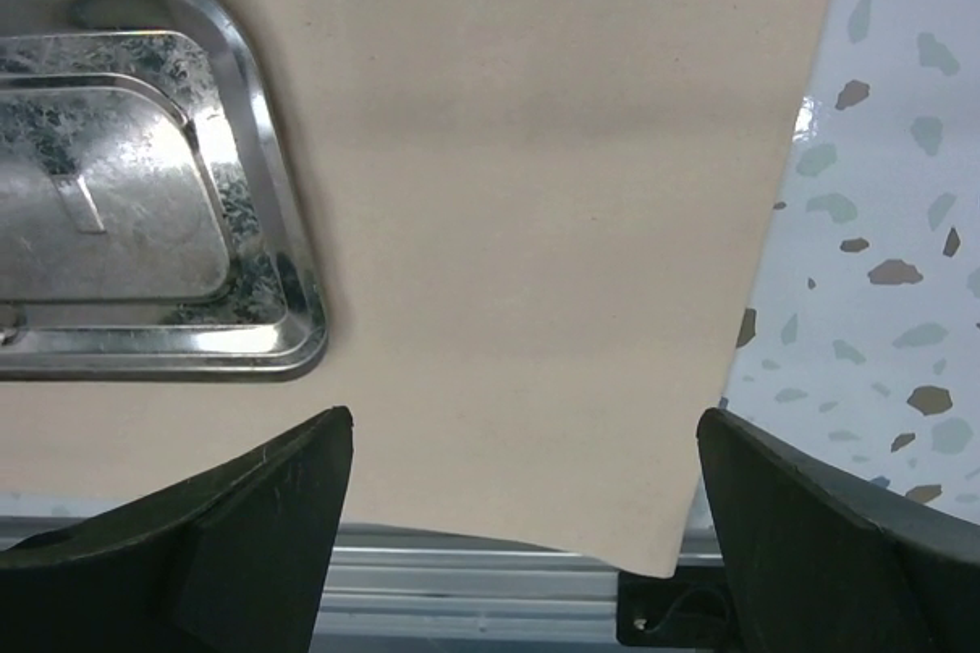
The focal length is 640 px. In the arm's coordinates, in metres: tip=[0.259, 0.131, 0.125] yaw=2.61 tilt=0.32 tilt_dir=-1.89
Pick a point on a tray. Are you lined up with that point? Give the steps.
Tray: at (147, 191)
Spot straight below the gripper: (547, 233)
Gap right in the picture ~ -0.154 m
Gap up in the picture ~ 0.015 m
Picture right, in the arm's axes = (cos(yaw), sin(yaw)) = (cos(2.61), sin(2.61)) = (-0.862, 0.507)
Picture up, in the arm's axes = (-sin(yaw), cos(yaw)) = (-0.507, -0.862)
Move = gap right * picture right + gap up * picture up = -0.154 * (-0.862, 0.507) + 0.015 * (-0.507, -0.862) = (0.125, -0.091) m
Goal = tip + move = (0.259, 0.131) + (0.125, -0.091) = (0.384, 0.040) m
Distance to move = sqrt(0.125**2 + (-0.091)**2) = 0.155 m
Lined up (within 0.02 m)? 0.155 >= 0.02, so no
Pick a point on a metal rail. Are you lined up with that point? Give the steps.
Metal rail: at (471, 595)
Spot straight below the gripper: (547, 233)
Gap right in the picture ~ -0.043 m
Gap up in the picture ~ -0.244 m
Picture right, in the arm's axes = (cos(yaw), sin(yaw)) = (cos(2.61), sin(2.61)) = (-0.862, 0.507)
Picture up, in the arm's axes = (-sin(yaw), cos(yaw)) = (-0.507, -0.862)
Move = gap right * picture right + gap up * picture up = -0.043 * (-0.862, 0.507) + (-0.244) * (-0.507, -0.862) = (0.161, 0.189) m
Goal = tip + move = (0.259, 0.131) + (0.161, 0.189) = (0.420, 0.320) m
Distance to move = sqrt(0.161**2 + 0.189**2) = 0.248 m
Lined up (within 0.02 m)? 0.248 >= 0.02, so no
